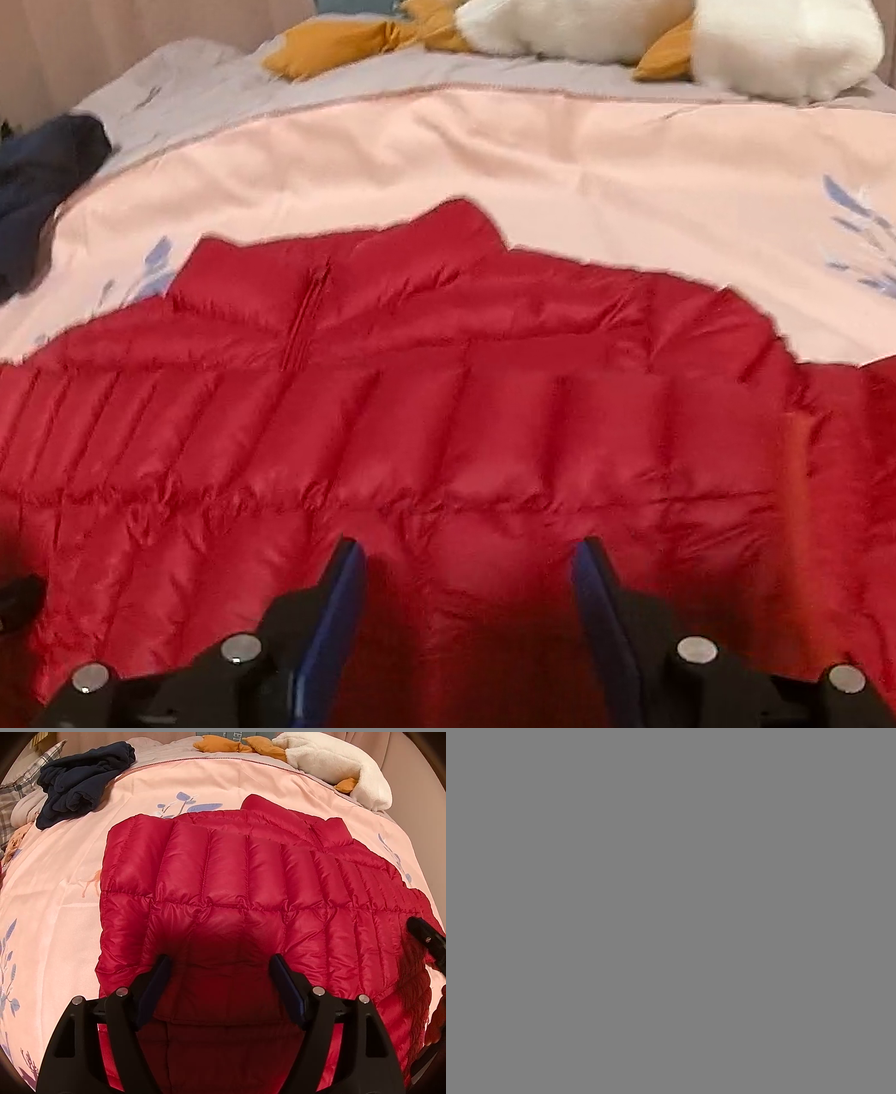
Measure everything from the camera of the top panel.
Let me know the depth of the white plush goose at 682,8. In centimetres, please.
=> around 39 centimetres
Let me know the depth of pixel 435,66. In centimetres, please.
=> around 45 centimetres
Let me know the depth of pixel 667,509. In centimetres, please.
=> around 13 centimetres
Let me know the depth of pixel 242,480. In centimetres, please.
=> around 16 centimetres
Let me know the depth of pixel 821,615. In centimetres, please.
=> around 11 centimetres
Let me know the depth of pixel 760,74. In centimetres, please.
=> around 37 centimetres
